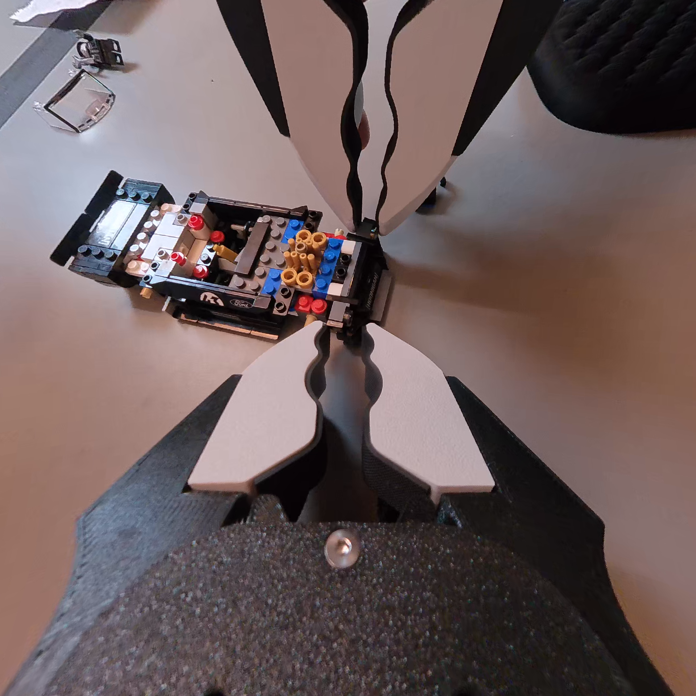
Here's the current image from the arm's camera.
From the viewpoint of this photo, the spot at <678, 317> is 14.8 cm away.
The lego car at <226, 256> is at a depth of 15.8 cm.
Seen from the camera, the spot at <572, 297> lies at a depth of 15.6 cm.
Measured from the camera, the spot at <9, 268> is 19.1 cm away.
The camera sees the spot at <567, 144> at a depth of 19.1 cm.
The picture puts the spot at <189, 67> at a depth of 25.1 cm.
